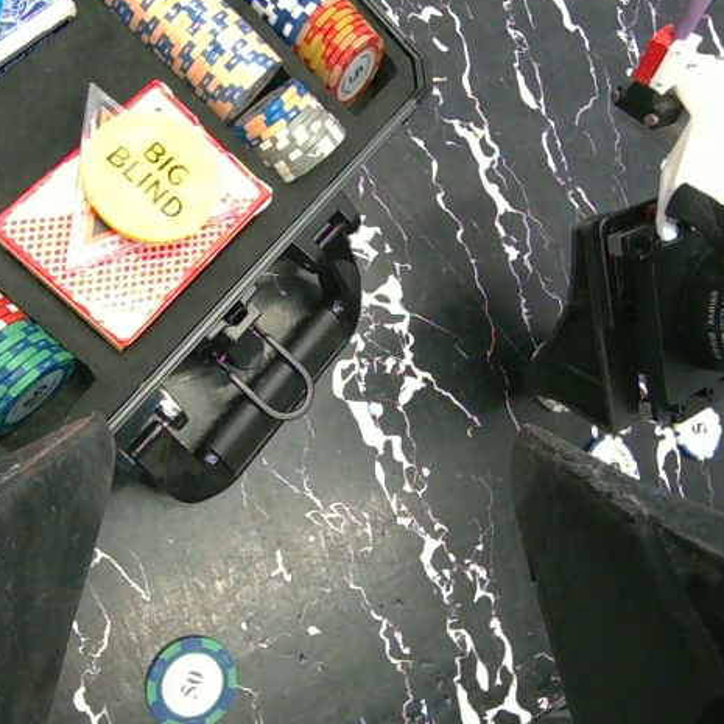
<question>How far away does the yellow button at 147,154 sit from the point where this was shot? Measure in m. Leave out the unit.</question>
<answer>0.247</answer>
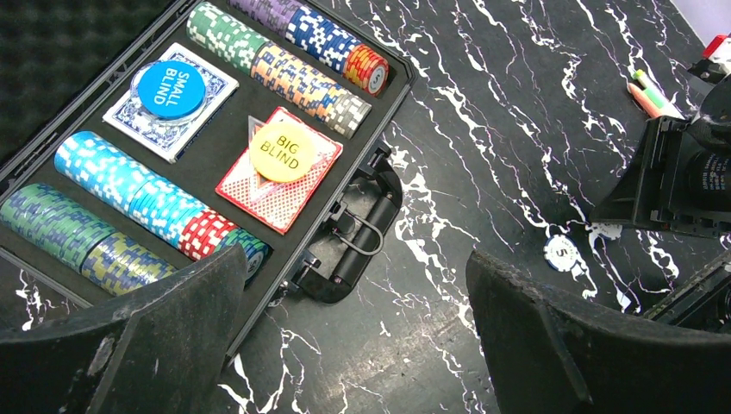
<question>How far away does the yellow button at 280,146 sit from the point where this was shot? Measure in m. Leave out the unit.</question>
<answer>0.293</answer>
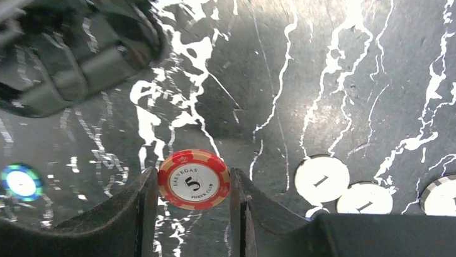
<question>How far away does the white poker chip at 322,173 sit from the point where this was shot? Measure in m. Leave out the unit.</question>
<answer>0.205</answer>
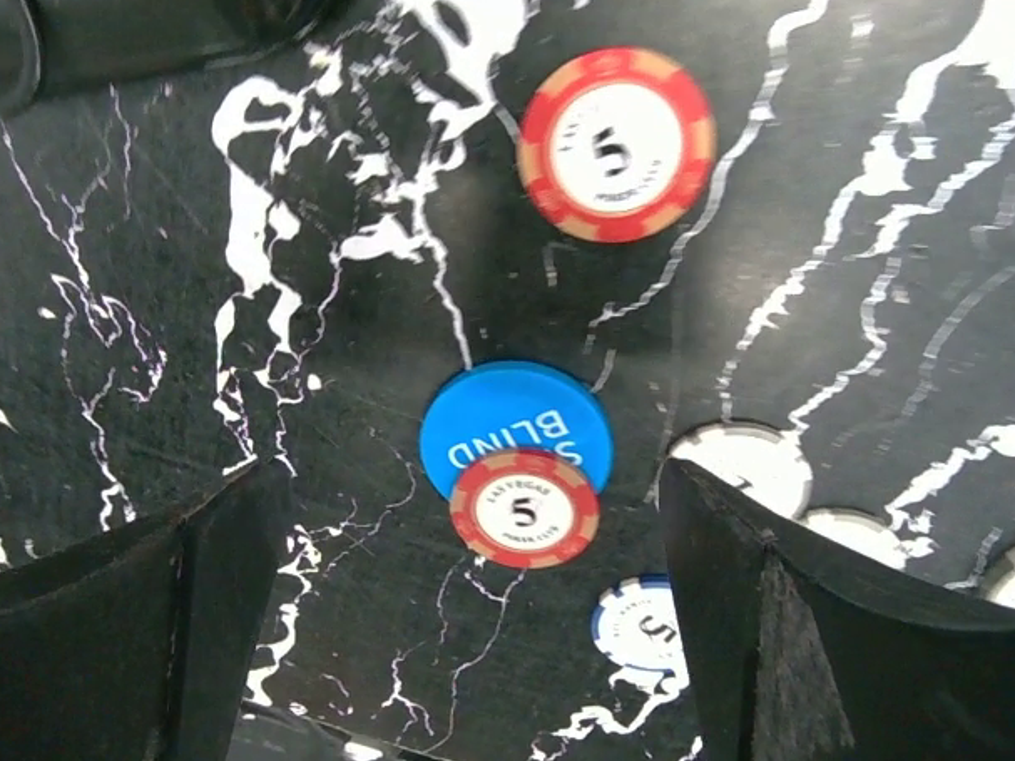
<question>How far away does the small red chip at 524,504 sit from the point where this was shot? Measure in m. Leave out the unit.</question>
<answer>0.194</answer>
